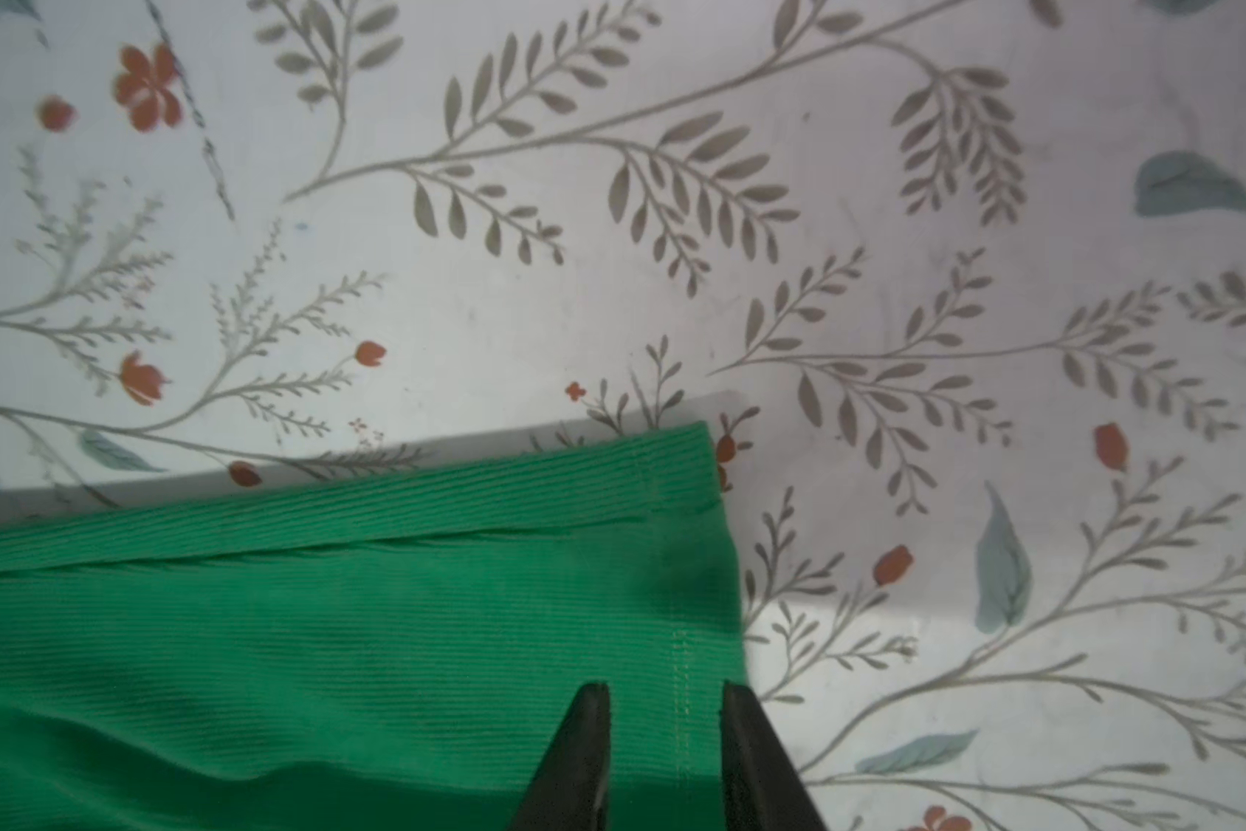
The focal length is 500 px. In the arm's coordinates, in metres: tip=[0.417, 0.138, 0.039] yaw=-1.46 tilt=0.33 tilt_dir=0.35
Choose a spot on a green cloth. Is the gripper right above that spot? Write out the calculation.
Green cloth: at (269, 685)
Where the gripper would land: (669, 648)
Offset right in the picture ≈ -0.100 m
Offset up in the picture ≈ -0.013 m
Picture right, in the arm's axes = (cos(yaw), sin(yaw)) = (cos(-1.46), sin(-1.46)) = (0.111, -0.994)
Picture up, in the arm's axes = (-sin(yaw), cos(yaw)) = (0.994, 0.111)
Move = offset right × picture right + offset up × picture up = -0.100 × (0.111, -0.994) + (-0.013) × (0.994, 0.111) = (-0.024, 0.098) m
New position = tip + move = (0.417, 0.138) + (-0.024, 0.098) = (0.393, 0.236) m
Distance to move = √((-0.024)² + 0.098²) = 0.101 m
Lined up (within 0.02 m)? 0.101 ≥ 0.02, so no
